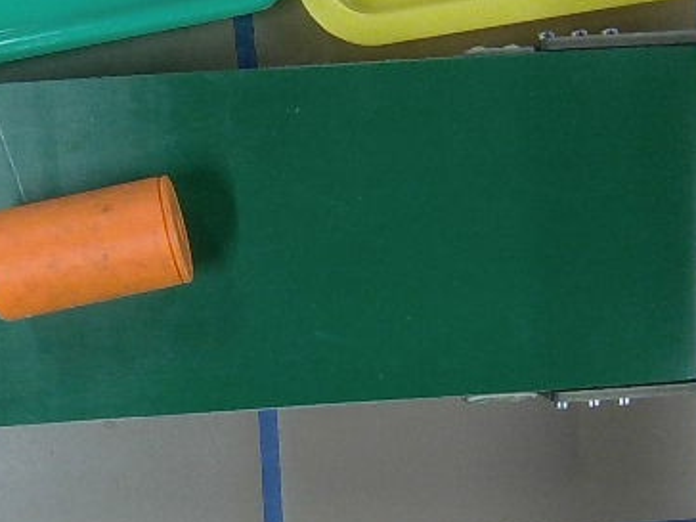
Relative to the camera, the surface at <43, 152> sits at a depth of 384 mm.
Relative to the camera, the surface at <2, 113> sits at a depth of 382 mm.
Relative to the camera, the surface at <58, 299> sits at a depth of 364 mm.
